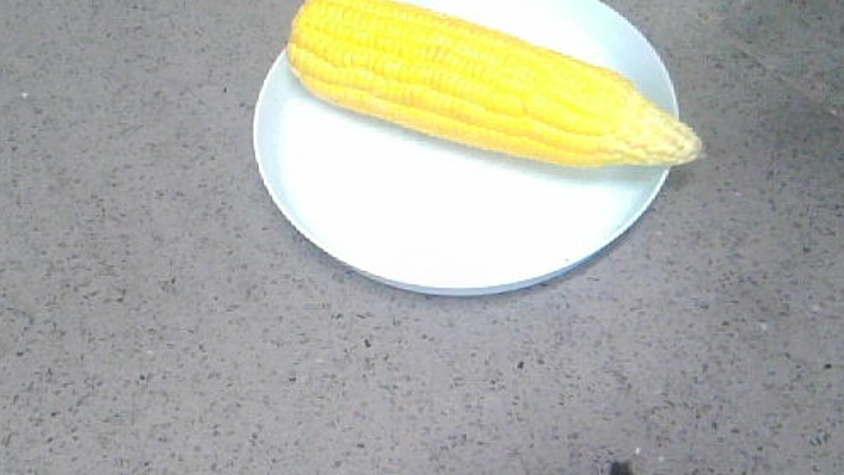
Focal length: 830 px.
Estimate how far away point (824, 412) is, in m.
0.31
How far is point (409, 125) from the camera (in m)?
0.36
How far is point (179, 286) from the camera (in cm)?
35.3
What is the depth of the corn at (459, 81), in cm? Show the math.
Actual span ≈ 17.7 cm
Edges: (293, 28), (695, 156)
Apparent span = √((695 − 293)² + (156 − 28)²) = 422 px
Distance = focal length × actual span / apparent span = 830 × 17.7 / 422 = 34.8 cm
